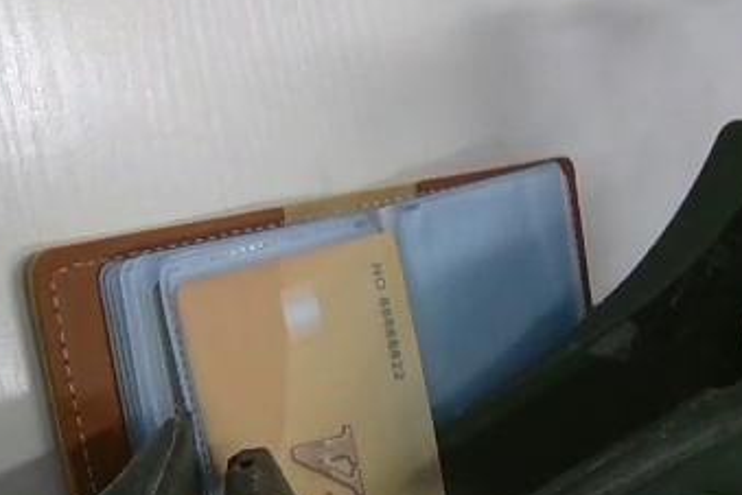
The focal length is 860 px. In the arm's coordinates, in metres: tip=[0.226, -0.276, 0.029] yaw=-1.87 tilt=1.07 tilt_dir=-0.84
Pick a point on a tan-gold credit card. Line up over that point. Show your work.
Tan-gold credit card: at (300, 340)
Going straight down, the gripper lands at: (202, 467)
Gap right in the image ≈ 0.021 m
Gap up in the image ≈ 0.022 m
Image right, in the arm's axes = (cos(yaw), sin(yaw)) = (cos(-1.87), sin(-1.87)) = (-0.295, -0.956)
Image up, in the arm's axes = (-sin(yaw), cos(yaw)) = (0.956, -0.295)
Move = gap right · image right + gap up · image up = 0.021 · (-0.295, -0.956) + 0.022 · (0.956, -0.295) = (0.015, -0.027) m
Target = tip + move = (0.226, -0.276) + (0.015, -0.027) = (0.241, -0.303) m
Distance to move = √(0.015² + (-0.027)²) = 0.031 m
Already lined up (within 0.02 m)? 0.031 ≥ 0.02, so no
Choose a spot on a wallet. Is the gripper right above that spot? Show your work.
Wallet: at (491, 252)
Going straight down, the gripper lands at: (202, 467)
Gap right in the image ≈ 0.078 m
Gap up in the image ≈ 0.043 m
Image right, in the arm's axes = (cos(yaw), sin(yaw)) = (cos(-1.87), sin(-1.87)) = (-0.295, -0.956)
Image up, in the arm's axes = (-sin(yaw), cos(yaw)) = (0.956, -0.295)
Move = gap right · image right + gap up · image up = 0.078 · (-0.295, -0.956) + 0.043 · (0.956, -0.295) = (0.018, -0.087) m
Target = tip + move = (0.226, -0.276) + (0.018, -0.087) = (0.244, -0.363) m
Distance to move = √(0.018² + (-0.087)²) = 0.089 m
Lined up (within 0.02 m)? 0.089 ≥ 0.02, so no
